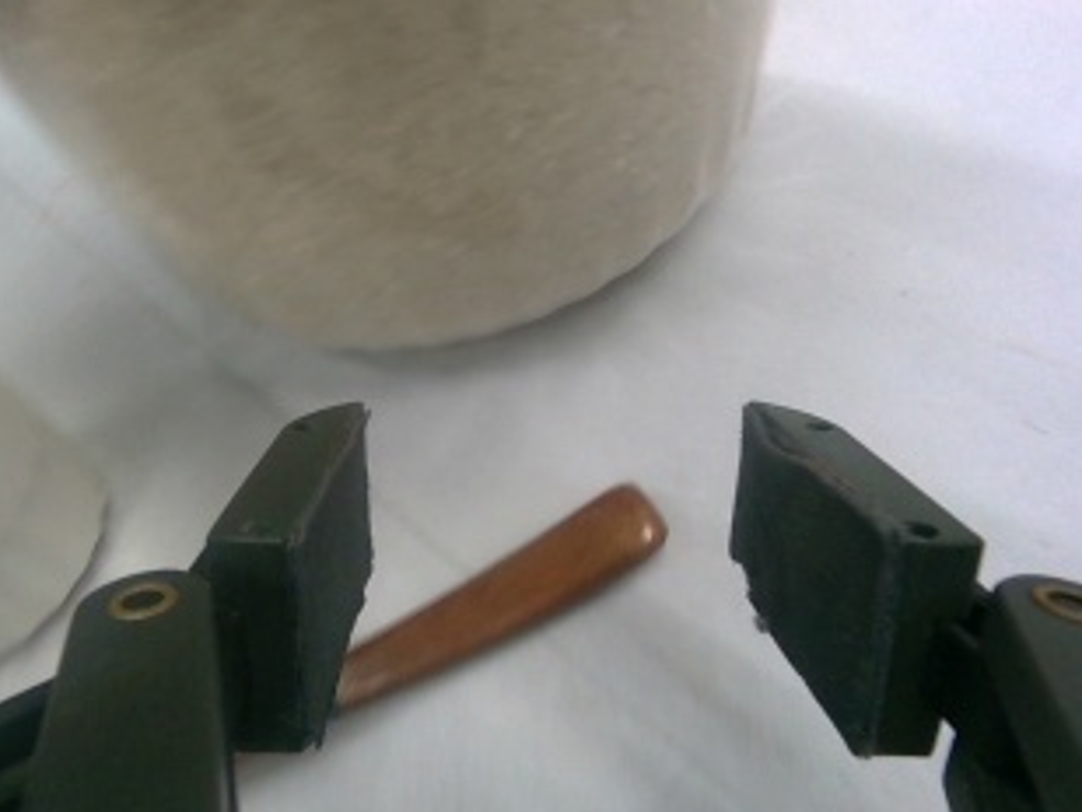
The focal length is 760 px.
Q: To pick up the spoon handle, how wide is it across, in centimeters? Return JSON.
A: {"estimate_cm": 1.3}
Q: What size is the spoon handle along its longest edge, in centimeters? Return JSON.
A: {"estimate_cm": 7.2}
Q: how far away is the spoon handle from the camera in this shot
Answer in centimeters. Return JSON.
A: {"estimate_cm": 14.7}
